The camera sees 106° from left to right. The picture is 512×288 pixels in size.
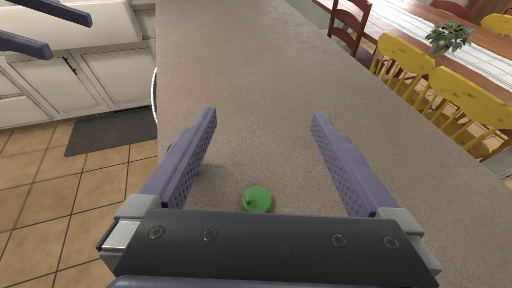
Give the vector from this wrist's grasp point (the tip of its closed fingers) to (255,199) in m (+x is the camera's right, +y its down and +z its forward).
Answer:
(-0.008, 0.150, 0.286)

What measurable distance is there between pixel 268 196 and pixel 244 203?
59 millimetres

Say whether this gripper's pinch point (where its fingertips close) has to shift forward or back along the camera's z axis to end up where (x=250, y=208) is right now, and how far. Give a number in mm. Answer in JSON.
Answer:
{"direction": "forward", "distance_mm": 276}

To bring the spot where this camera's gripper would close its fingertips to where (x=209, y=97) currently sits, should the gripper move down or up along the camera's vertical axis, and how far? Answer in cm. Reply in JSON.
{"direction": "up", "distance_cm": 14.7}

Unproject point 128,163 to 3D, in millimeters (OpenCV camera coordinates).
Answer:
(-1037, 159, 1585)

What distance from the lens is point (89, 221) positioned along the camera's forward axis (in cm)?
130.0

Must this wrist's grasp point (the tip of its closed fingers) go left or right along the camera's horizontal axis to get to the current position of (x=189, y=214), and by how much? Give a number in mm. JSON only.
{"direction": "left", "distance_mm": 28}

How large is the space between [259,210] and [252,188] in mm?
56

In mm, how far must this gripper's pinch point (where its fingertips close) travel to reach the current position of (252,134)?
436

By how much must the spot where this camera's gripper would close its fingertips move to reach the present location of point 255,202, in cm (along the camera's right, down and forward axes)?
(-0.8, 15.6, 28.2)

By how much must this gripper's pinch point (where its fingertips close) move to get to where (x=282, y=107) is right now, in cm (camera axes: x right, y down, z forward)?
(8.6, -10.7, 51.8)

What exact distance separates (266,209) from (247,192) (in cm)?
6.0

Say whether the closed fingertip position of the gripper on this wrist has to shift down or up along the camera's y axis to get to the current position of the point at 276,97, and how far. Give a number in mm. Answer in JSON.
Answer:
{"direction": "up", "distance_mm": 150}

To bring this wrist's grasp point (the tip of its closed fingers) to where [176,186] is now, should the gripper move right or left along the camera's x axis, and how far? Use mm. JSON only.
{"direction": "left", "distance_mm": 42}

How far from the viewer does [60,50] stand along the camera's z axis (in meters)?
1.341

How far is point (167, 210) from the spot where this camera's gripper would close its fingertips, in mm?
118

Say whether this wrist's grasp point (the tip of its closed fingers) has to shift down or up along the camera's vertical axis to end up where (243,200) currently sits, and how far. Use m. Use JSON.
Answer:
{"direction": "down", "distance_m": 0.153}

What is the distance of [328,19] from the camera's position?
3032 mm

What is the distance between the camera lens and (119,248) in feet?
0.197

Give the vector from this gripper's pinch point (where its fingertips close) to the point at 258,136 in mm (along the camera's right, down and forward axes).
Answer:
(1, -1, 432)
